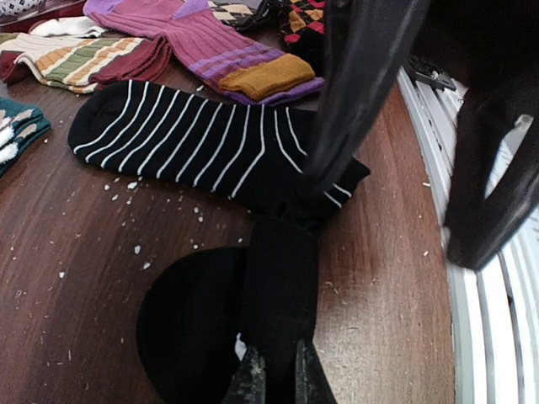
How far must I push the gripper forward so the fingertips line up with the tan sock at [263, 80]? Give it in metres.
0.153 m
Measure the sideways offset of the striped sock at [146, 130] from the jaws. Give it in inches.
left by 3.3 in
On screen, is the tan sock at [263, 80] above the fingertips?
yes
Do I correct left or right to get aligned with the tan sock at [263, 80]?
left
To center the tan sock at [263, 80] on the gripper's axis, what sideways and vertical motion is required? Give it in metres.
left by 0.014 m, up by 0.092 m
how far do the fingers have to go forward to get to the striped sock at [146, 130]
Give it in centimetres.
10.2 cm
